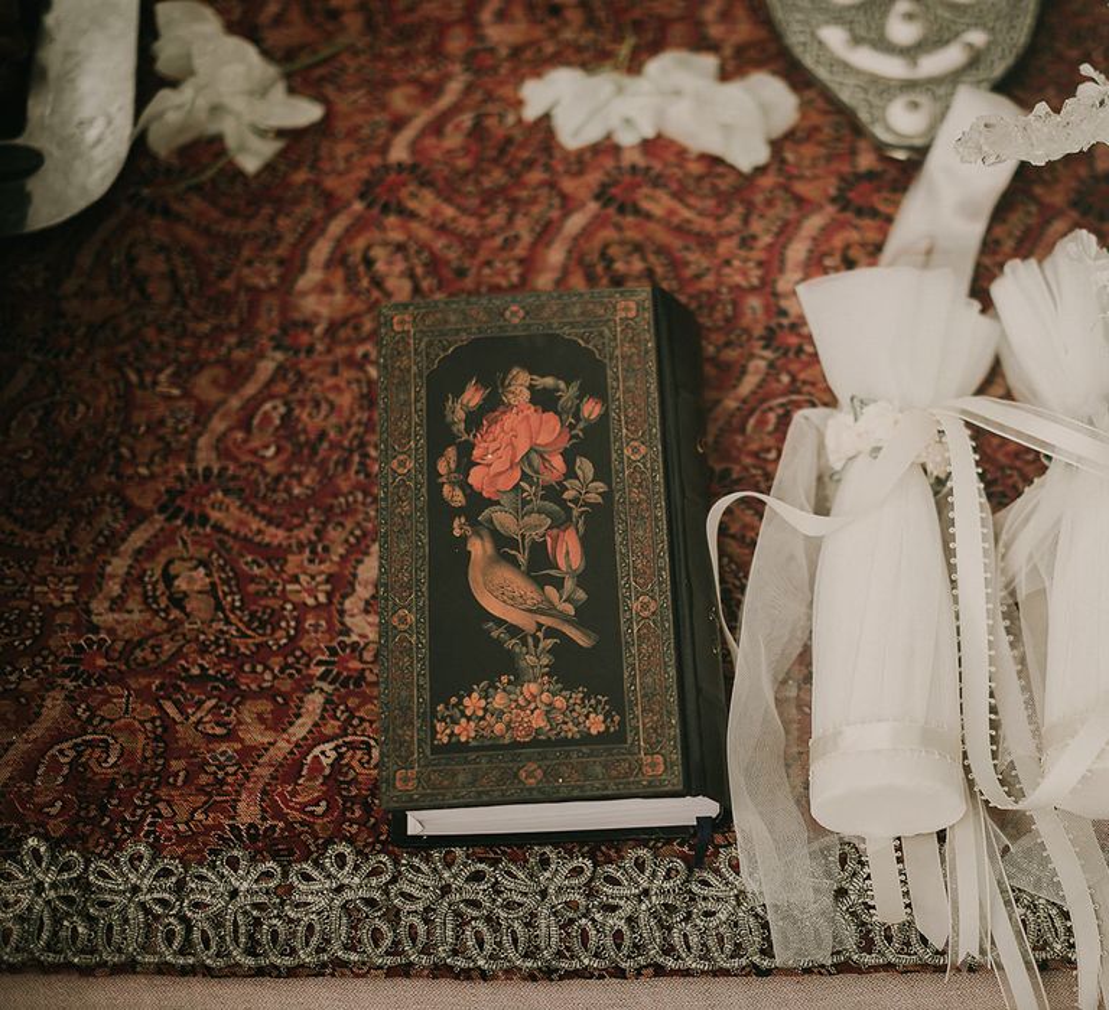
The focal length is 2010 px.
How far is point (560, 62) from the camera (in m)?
0.885
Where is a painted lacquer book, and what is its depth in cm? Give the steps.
Location: (545, 570)
Edge pixels: (536, 297), (558, 834)
Size in the image = √((558 − 536)² + (834 − 297)²) = 537 px
Physical size ≈ 19.8 cm
Distance = focal length × physical size ÷ size in the image = 2010 × 19.8 ÷ 537 = 74.1 cm
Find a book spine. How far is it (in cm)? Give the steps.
Location: (689, 549)
Edge pixels: (672, 297), (711, 795)
Size in the image = √((711 − 672)² + (795 − 297)²) = 500 px
Physical size ≈ 18.5 cm
Distance = focal length × physical size ÷ size in the image = 2010 × 18.5 ÷ 500 = 74.4 cm
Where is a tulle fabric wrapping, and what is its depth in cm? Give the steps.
Location: (888, 561)
Edge pixels: (884, 834), (897, 267)
Size in the image = √((897 − 884)² + (834 − 267)²) = 567 px
Physical size ≈ 20.3 cm
Distance = focal length × physical size ÷ size in the image = 2010 × 20.3 ÷ 567 = 72.0 cm
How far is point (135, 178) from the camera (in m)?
0.870
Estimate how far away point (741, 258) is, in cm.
83.4
